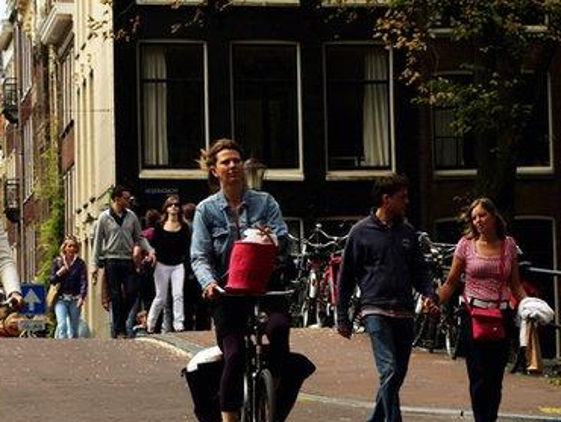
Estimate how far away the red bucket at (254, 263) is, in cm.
1169.5
